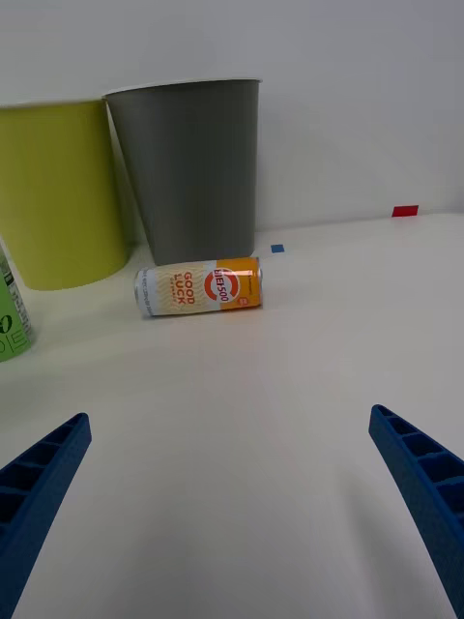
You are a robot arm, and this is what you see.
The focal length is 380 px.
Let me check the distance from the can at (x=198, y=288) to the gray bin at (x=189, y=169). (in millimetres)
163 mm

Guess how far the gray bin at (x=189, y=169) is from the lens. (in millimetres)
Its depth is about 458 mm.

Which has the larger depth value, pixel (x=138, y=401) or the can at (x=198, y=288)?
The can at (x=198, y=288) is farther.

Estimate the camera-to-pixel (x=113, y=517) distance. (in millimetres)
I'd estimate 207 mm.

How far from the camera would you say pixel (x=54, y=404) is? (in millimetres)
Close to 301 mm.

